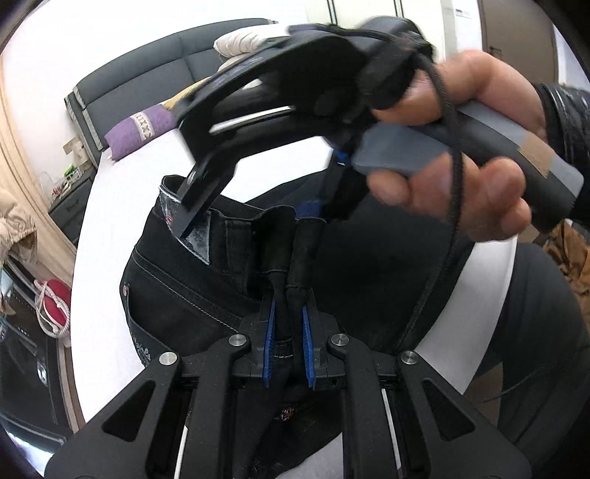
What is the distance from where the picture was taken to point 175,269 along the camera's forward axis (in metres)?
0.164

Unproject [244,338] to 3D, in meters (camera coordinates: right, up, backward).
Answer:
(-0.017, -0.038, -0.081)

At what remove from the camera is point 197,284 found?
6.32 inches

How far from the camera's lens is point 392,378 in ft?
0.214

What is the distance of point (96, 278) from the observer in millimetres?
310

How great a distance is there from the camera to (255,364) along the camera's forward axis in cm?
7.2

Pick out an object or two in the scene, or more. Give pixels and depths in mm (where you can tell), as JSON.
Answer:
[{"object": "red bag", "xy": [55, 299]}, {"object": "white pillow", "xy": [243, 39]}, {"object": "purple pillow", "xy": [136, 129], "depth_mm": 878}, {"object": "dark grey headboard", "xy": [148, 66]}, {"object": "white bed", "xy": [111, 206], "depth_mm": 515}]

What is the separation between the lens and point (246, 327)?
0.304ft

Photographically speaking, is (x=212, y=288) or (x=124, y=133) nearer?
(x=212, y=288)

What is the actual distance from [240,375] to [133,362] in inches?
9.26

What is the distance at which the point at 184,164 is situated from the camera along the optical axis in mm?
578

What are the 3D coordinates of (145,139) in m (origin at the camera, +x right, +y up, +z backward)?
(-0.715, 0.504, -0.899)

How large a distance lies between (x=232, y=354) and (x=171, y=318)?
4.39 inches

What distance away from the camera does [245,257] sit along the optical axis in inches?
4.85

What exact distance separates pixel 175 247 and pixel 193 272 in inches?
0.97

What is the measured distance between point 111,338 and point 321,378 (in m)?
0.310

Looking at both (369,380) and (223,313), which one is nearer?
(369,380)

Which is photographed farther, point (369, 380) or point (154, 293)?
point (154, 293)
